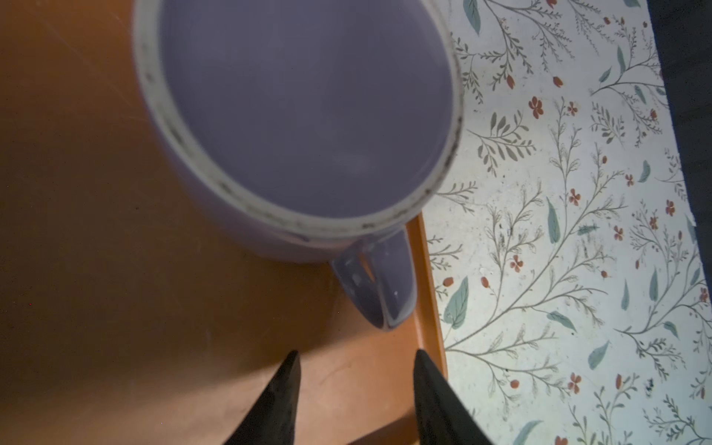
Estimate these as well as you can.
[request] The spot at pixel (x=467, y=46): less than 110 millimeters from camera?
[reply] no
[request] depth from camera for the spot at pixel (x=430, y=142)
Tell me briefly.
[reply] About 64 millimeters from the camera.
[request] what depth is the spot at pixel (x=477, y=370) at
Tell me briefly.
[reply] Roughly 168 millimeters from the viewpoint.
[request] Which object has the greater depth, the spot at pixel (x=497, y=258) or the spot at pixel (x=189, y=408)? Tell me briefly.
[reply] The spot at pixel (x=497, y=258) is deeper.
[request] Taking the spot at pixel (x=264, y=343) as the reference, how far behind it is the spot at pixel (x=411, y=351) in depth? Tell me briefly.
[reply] About 25 millimeters.
